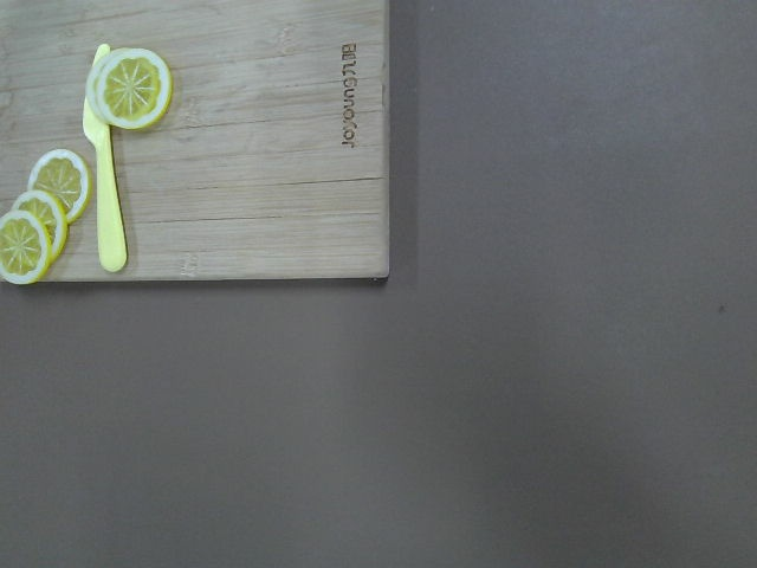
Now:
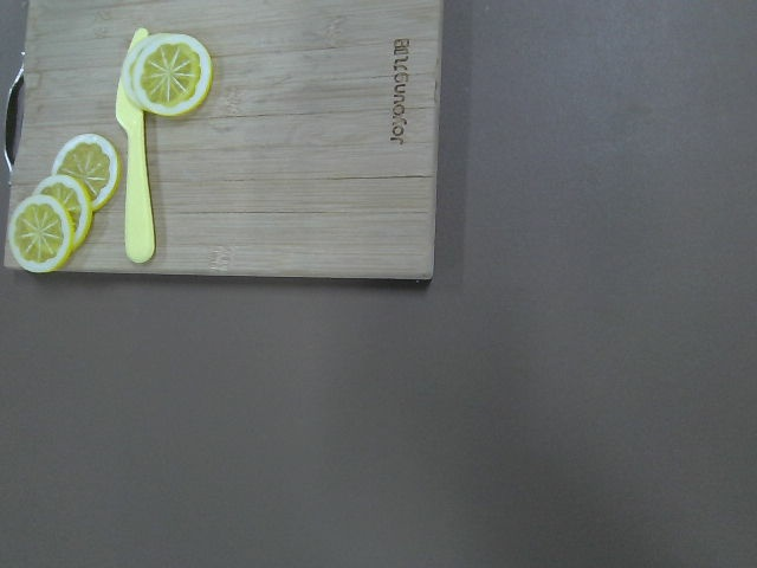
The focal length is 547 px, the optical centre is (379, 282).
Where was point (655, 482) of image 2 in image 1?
[604, 464]
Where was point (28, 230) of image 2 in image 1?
[9, 244]
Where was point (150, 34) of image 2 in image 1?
[112, 50]
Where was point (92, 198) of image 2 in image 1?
[66, 211]
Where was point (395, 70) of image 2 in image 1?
[344, 75]
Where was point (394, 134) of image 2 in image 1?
[345, 138]
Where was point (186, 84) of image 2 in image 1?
[147, 97]
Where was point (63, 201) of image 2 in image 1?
[39, 216]
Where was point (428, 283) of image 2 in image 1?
[385, 280]
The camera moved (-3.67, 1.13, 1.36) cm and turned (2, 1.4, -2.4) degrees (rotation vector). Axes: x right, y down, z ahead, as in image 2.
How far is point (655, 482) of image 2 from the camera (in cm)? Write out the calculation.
In image 1: (604, 464)
Lens distortion: small
Corrected for the turn = (604, 464) rotated by (-2, -1.4, 2.4) degrees = (583, 493)
Parallax in x = 583 - 655 = -72 px
Pixels from centre = 583 - 379 = 204 px
Depth = (focal length · move right - pixels from centre · move ahead) / parallax = (547 · (-3.67) - 204 · 1.36) / (-72) = (-2007.49 - 277.44) / (-72) = -2284.93 / (-72) = 31.7 cm
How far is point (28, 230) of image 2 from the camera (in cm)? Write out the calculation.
In image 1: (9, 244)
Lens distortion: small
Corrected for the turn = (9, 244) rotated by (-2, -1.4, 2.4) degrees = (-8, 247)
Parallax in x = -8 - 28 = -36 px
Pixels from centre = -8 - 379 = -387 px
Depth = (focal length · move right - pixels from centre · move ahead) / parallax = (547 · (-3.67) - (-387) · 1.36) / (-36) = (-2007.49 - (-526.32)) / (-36) = -1481.17 / (-36) = 41.1 cm
